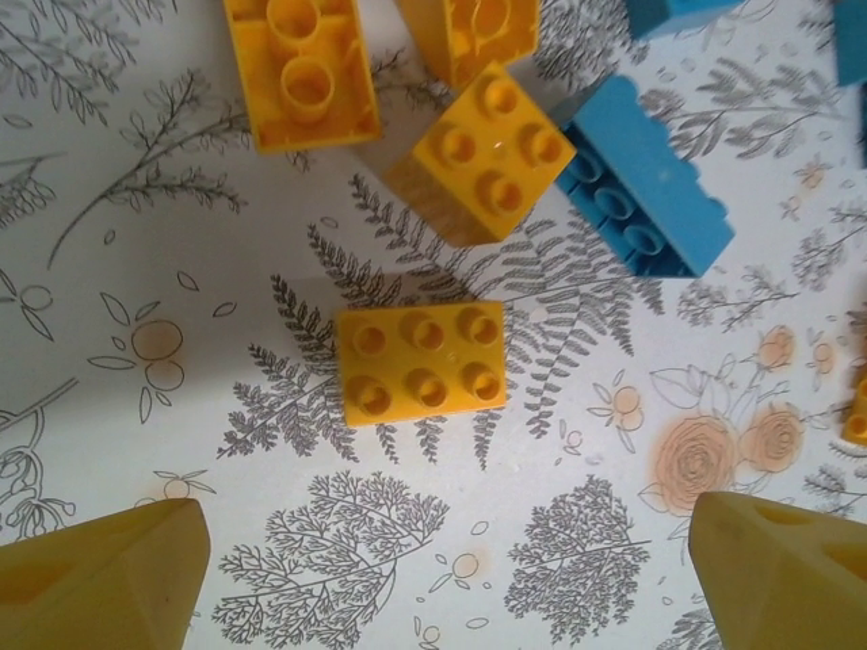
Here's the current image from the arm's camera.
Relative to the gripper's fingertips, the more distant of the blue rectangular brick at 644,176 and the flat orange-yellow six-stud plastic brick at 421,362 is the blue rectangular brick.
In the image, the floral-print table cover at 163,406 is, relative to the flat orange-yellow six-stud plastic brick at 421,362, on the left.
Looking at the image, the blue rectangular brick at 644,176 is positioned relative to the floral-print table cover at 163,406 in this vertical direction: up.
